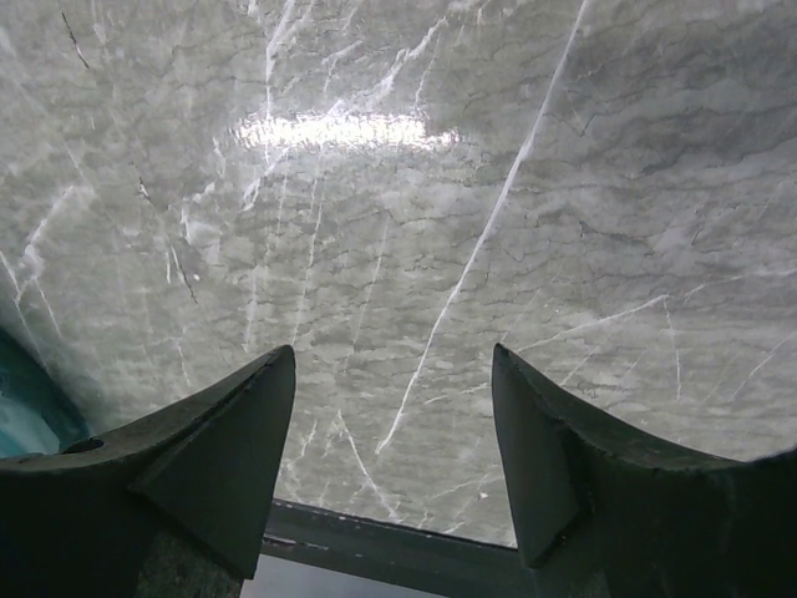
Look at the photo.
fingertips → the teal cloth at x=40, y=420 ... 395 millimeters
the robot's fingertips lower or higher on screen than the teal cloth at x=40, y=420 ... higher
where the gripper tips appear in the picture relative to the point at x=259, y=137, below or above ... below
